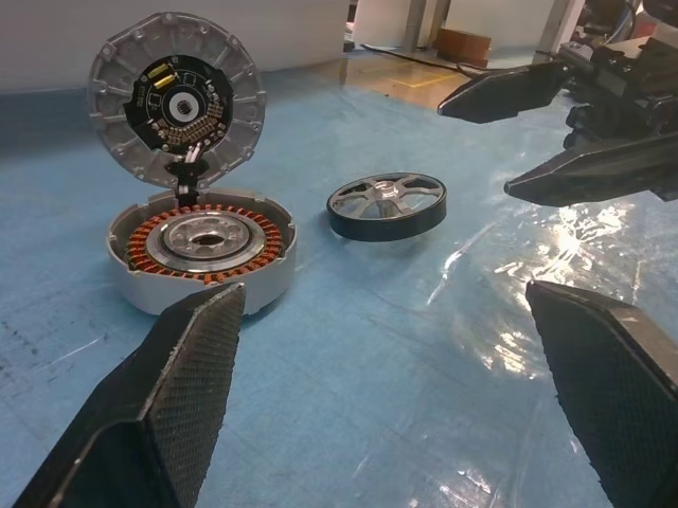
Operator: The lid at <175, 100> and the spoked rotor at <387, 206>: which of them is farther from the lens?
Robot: spoked rotor
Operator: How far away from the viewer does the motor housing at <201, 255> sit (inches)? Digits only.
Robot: 7.9
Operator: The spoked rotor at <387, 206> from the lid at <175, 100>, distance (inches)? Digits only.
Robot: 5.6
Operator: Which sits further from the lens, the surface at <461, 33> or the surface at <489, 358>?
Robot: surface at <461, 33>
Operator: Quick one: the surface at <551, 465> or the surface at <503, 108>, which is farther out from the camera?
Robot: surface at <503, 108>
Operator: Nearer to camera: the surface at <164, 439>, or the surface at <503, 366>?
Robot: surface at <164, 439>
